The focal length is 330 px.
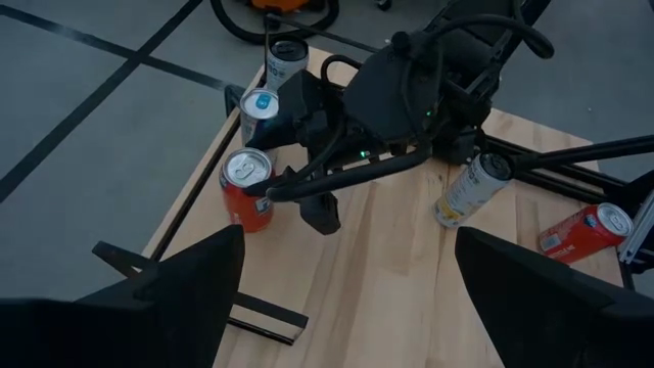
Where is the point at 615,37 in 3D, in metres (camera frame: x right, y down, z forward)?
(2.331, -1.219, 2.666)

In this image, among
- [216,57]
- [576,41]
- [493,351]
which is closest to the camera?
[493,351]

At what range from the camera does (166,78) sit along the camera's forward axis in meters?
1.697

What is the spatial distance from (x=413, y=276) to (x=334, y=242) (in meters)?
0.134

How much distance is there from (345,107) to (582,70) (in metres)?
2.863

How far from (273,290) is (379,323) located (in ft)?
0.534

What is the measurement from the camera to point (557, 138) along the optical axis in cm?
74.4

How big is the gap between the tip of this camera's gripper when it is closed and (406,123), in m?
0.144

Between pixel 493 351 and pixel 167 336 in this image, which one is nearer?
pixel 167 336

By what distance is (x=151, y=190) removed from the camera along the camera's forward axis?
136.8cm

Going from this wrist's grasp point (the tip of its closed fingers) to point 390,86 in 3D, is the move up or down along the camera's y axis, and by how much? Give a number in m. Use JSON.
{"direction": "up", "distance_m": 0.091}

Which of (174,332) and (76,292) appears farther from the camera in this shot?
(76,292)

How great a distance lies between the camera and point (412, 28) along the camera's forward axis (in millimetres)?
2299

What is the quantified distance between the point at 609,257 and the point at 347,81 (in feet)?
1.987

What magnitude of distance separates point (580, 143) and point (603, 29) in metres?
2.858

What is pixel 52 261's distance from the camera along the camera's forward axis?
117.1 cm

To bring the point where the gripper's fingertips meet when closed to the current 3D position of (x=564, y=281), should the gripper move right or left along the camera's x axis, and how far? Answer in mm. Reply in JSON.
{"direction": "right", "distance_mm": 39}

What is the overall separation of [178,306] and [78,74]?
2.055 meters

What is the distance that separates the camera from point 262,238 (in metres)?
0.460

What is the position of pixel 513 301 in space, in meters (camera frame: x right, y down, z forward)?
(0.046, 0.028, 0.081)

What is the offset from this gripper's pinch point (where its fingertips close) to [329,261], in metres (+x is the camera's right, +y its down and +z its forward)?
(-0.010, 0.094, 0.397)

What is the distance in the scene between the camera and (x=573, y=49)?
2.465 m

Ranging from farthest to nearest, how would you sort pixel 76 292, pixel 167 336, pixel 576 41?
pixel 576 41 → pixel 76 292 → pixel 167 336

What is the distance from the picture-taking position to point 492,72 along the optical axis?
283mm

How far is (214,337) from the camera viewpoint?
8.4 cm

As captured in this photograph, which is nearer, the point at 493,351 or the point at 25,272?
the point at 493,351

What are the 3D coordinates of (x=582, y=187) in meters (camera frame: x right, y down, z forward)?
(0.510, 0.001, 0.657)
